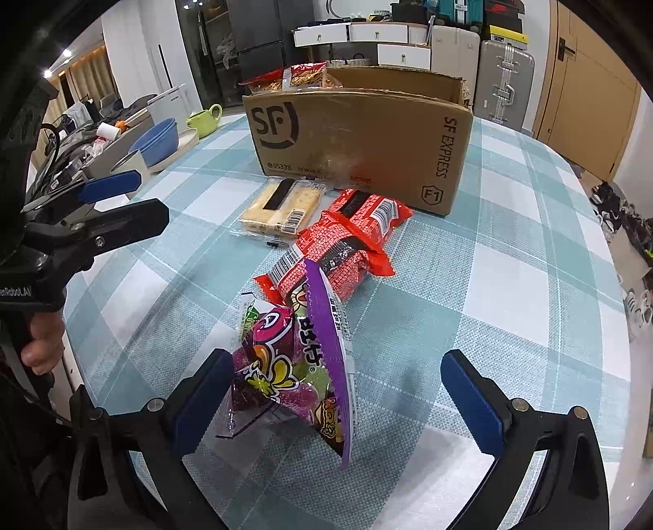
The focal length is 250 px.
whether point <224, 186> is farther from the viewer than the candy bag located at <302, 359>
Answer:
Yes.
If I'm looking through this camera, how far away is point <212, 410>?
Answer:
3.1 inches.
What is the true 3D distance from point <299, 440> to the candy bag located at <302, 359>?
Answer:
2.3 inches.
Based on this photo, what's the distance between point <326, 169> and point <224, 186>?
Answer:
5.7 inches.
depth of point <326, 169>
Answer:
8.5 inches.
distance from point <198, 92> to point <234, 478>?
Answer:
127.7 inches.
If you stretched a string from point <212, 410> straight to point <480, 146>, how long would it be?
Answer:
17.0 inches.
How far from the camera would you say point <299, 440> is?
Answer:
4.7 inches.
